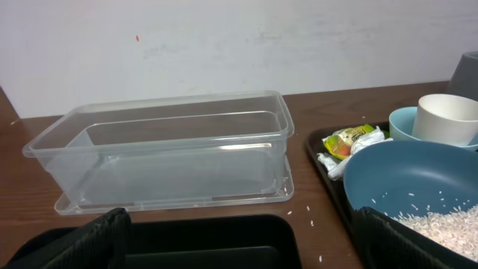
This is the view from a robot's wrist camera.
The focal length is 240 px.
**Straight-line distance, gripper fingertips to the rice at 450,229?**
The fingertips are 283 millimetres from the rice at 450,229.

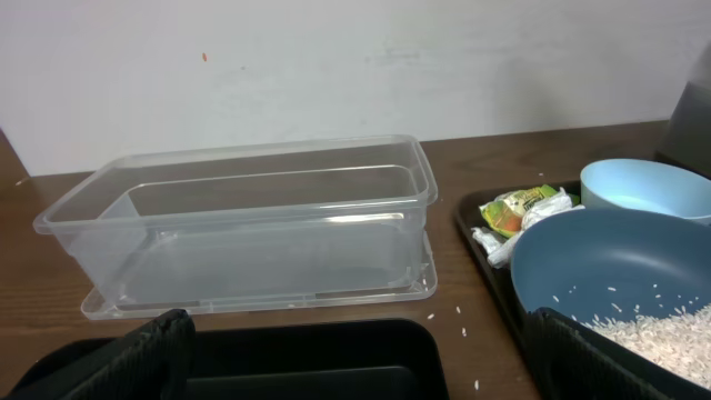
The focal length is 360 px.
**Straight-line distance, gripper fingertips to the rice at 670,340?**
The fingertips are 283 millimetres from the rice at 670,340.

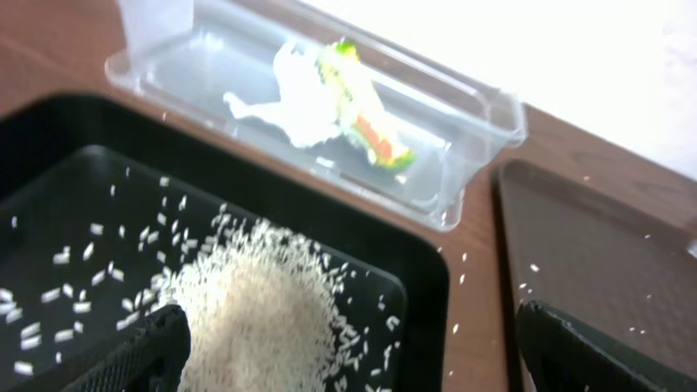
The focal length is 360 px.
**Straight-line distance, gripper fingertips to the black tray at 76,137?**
The fingertips are 239 millimetres from the black tray at 76,137.

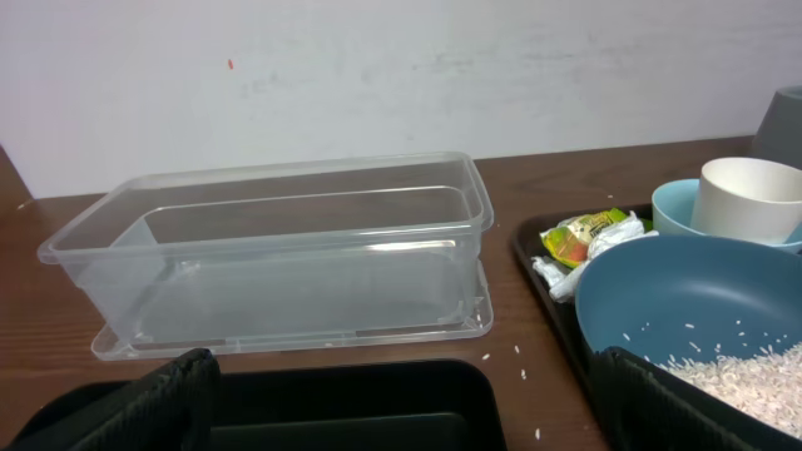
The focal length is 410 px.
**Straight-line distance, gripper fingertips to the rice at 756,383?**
The fingertips are 283 millimetres from the rice at 756,383.

